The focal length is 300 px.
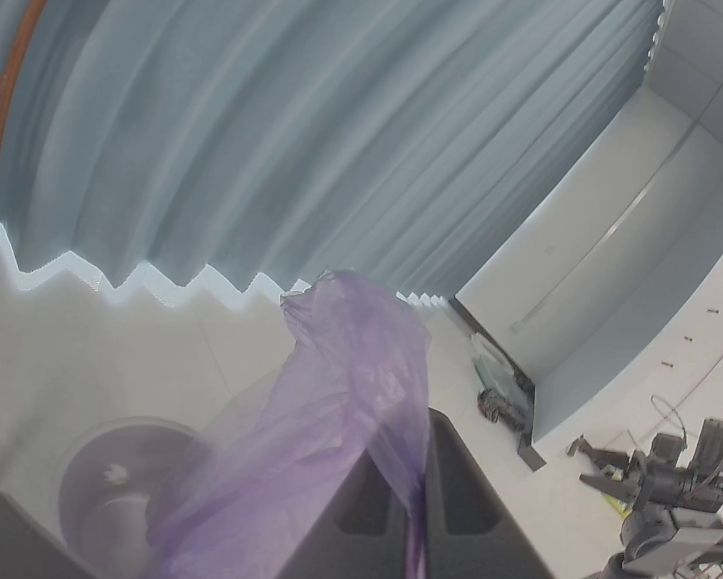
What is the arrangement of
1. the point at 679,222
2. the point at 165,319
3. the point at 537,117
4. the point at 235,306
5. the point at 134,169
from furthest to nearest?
1. the point at 679,222
2. the point at 537,117
3. the point at 235,306
4. the point at 165,319
5. the point at 134,169

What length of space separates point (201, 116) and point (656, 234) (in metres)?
2.939

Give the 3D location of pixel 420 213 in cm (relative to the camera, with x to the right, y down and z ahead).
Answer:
(24.6, -32.3, 124.7)

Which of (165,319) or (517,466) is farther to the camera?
(517,466)

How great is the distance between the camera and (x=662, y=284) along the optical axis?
4.545ft

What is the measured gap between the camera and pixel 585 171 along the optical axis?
2.016m

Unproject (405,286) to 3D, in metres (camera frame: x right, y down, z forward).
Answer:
(0.256, -0.015, 1.768)

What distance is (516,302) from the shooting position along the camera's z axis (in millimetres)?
2360

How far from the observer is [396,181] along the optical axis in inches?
39.25

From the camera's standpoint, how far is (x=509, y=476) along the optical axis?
1.128 m

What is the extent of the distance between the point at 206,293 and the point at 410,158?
766 millimetres

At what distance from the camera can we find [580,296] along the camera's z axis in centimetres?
207.5

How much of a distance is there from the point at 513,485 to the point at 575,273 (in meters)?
1.785

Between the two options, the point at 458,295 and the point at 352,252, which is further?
the point at 458,295

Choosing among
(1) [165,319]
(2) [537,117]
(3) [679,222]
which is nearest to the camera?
(1) [165,319]

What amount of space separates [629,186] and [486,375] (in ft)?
6.531

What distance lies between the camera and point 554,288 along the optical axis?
2186 millimetres

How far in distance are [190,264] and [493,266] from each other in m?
2.346

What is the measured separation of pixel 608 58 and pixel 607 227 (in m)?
1.368

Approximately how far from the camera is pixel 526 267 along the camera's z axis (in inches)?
91.06

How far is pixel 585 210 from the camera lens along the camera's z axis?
2.039 meters

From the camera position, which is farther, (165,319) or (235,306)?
(235,306)

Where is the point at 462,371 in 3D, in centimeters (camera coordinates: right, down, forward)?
(58.1, 49.1, 169.2)
